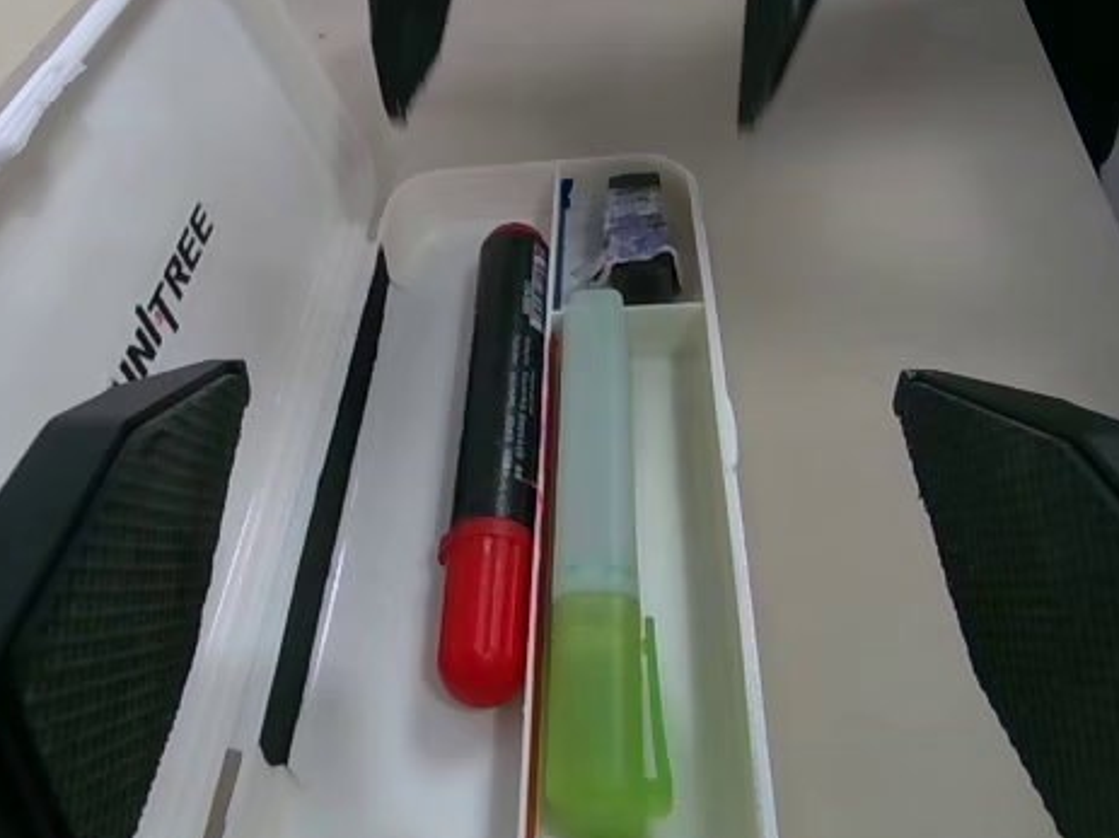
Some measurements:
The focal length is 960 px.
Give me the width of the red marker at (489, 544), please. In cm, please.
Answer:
1.7 centimetres
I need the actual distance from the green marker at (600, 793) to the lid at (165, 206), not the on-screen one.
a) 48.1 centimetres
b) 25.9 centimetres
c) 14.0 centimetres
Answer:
c
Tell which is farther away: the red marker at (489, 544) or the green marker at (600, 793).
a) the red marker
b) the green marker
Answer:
a
